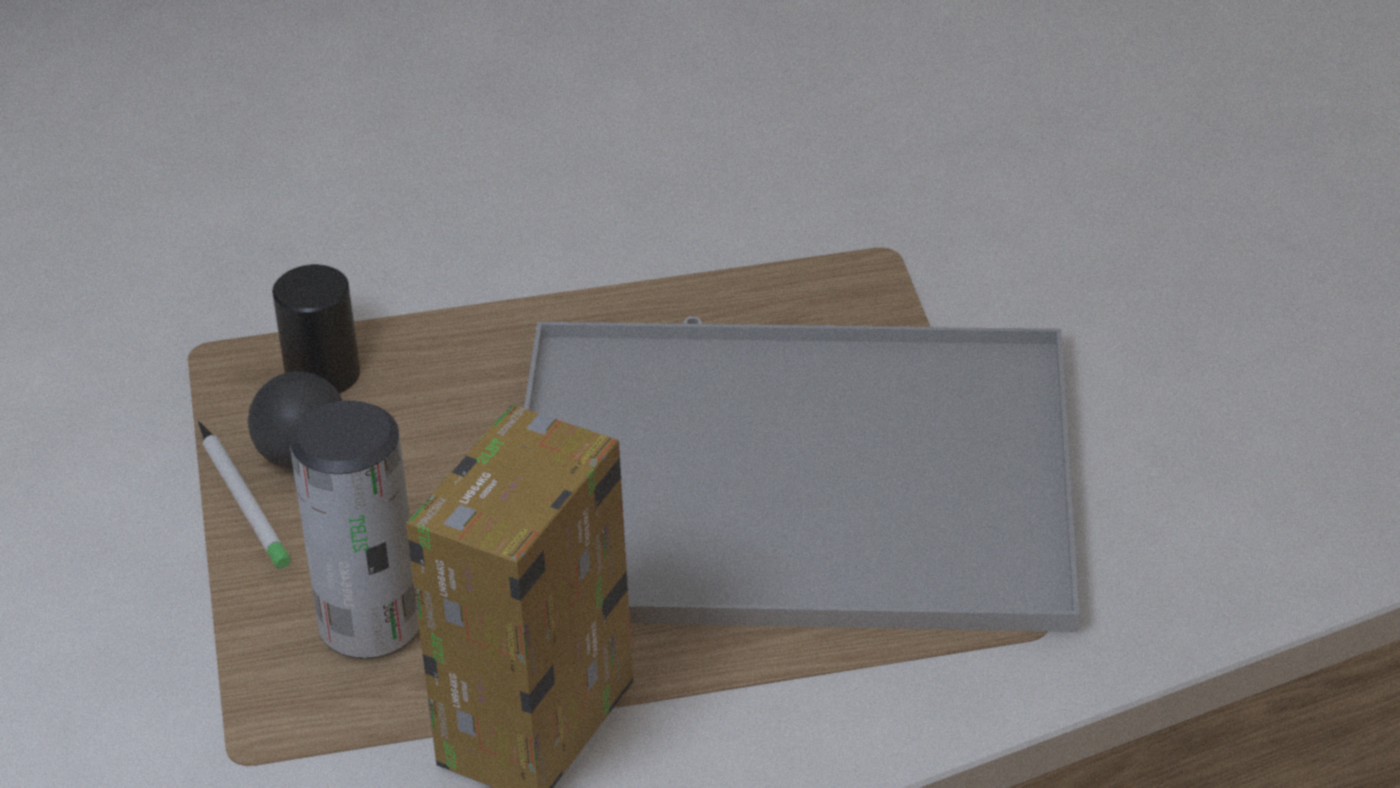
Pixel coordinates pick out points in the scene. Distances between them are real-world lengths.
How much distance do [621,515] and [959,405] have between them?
295 mm

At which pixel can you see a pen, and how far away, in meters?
[245,499], 1.573 meters

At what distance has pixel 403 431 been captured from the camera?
5.333 feet

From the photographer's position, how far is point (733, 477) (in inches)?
62.38

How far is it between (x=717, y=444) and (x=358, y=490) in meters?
0.260

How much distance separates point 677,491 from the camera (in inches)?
62.09

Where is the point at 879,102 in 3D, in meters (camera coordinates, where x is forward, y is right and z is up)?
(1.859, 0.114, 0.184)

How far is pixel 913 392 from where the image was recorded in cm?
163.4

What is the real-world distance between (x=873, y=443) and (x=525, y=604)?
332 mm

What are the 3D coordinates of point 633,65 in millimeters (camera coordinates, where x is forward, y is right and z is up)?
(1898, -43, 212)

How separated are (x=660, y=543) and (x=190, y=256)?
0.387 metres

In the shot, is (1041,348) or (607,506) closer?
(607,506)

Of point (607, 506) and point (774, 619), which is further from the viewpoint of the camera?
point (774, 619)

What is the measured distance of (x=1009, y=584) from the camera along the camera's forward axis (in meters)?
1.516

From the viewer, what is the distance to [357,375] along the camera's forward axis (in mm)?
1657

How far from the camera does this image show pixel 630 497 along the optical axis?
1574 mm

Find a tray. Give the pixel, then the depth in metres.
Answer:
[829,470], 1.587 metres

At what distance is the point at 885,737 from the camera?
56.79 inches

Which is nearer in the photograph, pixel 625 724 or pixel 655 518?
pixel 625 724
